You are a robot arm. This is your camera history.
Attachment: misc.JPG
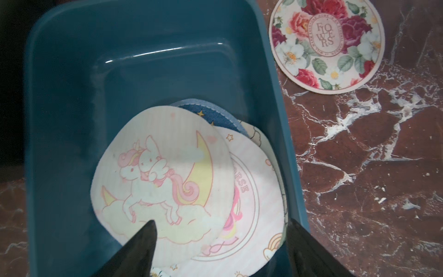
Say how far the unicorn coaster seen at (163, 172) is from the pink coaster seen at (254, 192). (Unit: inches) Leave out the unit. 4.4
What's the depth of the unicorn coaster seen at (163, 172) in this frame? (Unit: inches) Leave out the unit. 7.5
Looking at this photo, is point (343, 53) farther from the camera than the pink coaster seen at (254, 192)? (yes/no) Yes
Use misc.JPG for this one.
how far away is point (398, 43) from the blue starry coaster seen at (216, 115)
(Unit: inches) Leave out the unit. 12.1
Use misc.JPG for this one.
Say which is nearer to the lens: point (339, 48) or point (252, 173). point (252, 173)
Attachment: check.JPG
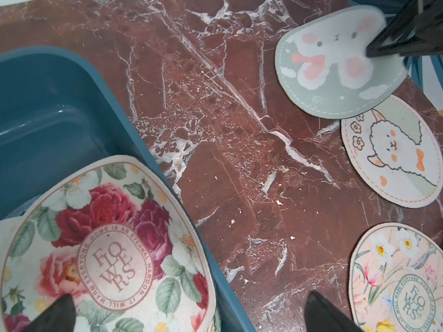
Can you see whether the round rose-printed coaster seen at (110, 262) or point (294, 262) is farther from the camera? point (294, 262)
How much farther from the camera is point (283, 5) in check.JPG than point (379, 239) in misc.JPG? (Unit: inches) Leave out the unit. 8.4
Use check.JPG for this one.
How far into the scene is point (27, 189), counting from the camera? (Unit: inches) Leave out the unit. 8.0
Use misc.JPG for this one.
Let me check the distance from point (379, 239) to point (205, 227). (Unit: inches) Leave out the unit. 9.4
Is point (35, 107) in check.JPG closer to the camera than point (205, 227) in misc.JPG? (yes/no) No
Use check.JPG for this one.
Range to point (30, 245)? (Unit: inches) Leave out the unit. 6.5
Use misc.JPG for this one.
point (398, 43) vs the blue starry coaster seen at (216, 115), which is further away point (398, 43)
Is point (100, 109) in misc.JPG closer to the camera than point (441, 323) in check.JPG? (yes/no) Yes
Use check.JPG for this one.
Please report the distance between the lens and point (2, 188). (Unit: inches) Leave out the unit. 7.7
